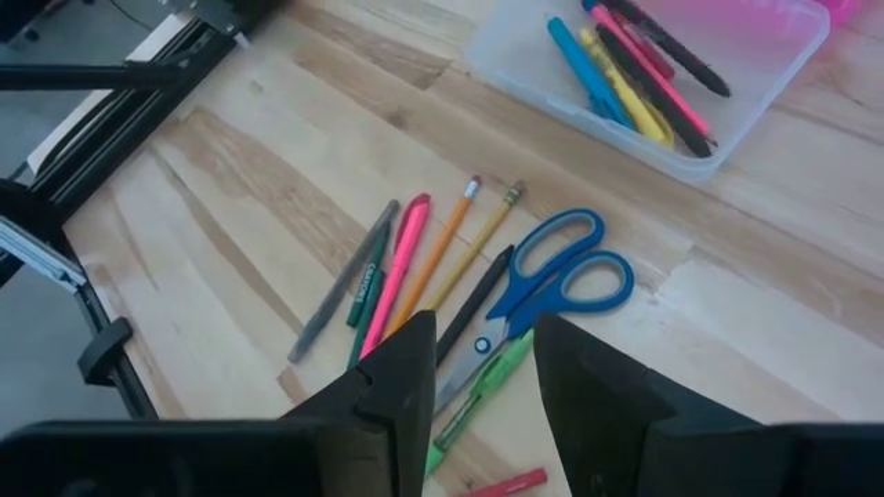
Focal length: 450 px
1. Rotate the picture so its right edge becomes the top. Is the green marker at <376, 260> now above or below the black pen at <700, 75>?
below
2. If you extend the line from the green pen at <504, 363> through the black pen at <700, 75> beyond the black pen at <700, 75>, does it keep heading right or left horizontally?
right
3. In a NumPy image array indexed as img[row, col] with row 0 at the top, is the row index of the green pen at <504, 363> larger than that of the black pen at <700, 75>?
yes
